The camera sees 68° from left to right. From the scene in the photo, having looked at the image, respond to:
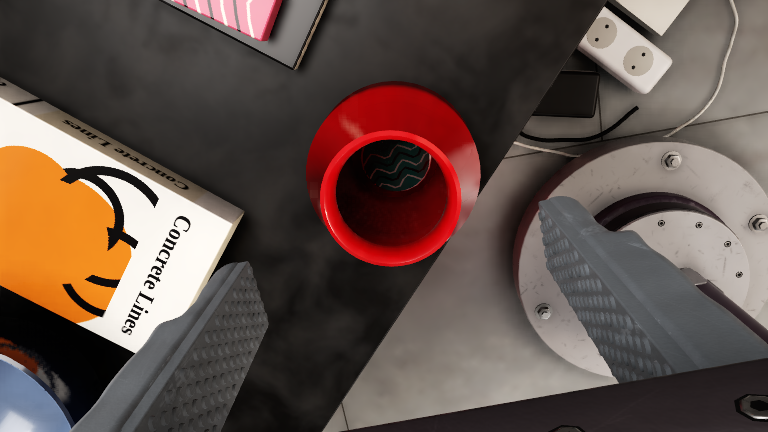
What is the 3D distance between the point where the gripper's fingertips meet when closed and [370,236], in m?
0.15

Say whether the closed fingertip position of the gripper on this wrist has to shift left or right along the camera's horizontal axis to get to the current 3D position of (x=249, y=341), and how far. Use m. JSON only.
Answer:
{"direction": "left", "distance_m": 0.045}

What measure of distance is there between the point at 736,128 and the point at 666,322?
0.83m

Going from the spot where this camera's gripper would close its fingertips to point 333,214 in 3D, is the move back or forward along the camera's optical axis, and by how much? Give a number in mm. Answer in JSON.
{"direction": "forward", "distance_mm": 80}

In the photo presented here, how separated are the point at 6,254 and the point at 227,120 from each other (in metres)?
0.16

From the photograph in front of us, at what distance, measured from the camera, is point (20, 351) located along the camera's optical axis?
34.3cm

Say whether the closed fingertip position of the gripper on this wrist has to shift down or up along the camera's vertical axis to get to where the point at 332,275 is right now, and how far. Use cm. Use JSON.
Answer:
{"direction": "down", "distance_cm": 2.4}

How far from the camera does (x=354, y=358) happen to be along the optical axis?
1.327ft

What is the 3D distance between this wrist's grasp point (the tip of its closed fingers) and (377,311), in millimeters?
214

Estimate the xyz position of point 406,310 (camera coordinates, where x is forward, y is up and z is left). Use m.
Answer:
(0.889, -0.147, -0.035)

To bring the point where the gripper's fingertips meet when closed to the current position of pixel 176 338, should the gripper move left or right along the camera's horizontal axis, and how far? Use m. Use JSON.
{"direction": "left", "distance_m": 0.055}

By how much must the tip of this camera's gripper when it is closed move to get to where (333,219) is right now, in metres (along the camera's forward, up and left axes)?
(0.079, 0.014, 0.028)

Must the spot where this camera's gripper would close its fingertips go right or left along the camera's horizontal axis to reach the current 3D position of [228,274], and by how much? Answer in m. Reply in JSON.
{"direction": "left", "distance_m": 0.052}

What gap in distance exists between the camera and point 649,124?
31.08 inches

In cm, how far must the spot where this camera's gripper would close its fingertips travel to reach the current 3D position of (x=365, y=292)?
20.7

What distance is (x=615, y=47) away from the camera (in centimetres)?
72.3

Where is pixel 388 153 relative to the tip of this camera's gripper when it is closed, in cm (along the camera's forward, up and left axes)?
(16.5, 5.4, 0.2)

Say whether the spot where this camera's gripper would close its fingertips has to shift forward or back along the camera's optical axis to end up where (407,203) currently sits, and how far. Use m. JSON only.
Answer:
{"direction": "forward", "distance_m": 0.174}

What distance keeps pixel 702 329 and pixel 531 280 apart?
742mm

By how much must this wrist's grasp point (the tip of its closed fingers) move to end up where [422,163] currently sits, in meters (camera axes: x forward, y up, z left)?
(0.166, 0.048, -0.019)
